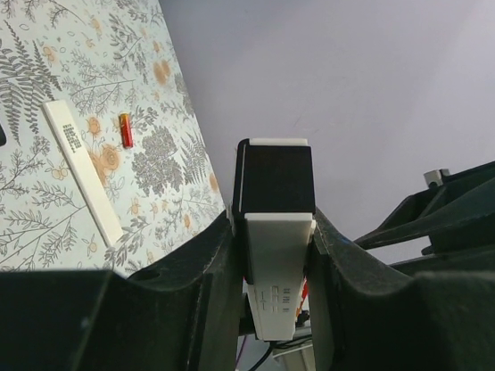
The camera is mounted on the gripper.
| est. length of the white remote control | 15 cm |
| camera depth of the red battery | 43 cm |
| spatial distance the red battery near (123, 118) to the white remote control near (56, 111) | 11 cm |
